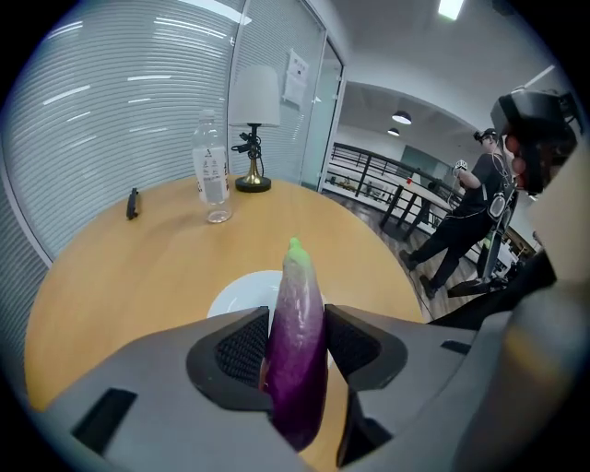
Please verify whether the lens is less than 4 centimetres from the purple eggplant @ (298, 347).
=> No
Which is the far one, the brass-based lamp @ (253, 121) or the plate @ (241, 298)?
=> brass-based lamp
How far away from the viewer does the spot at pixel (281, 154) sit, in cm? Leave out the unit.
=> 123.0
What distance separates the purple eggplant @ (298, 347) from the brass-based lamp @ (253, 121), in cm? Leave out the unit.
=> 45.8
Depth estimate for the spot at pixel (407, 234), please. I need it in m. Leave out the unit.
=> 1.587
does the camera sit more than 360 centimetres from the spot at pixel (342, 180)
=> No
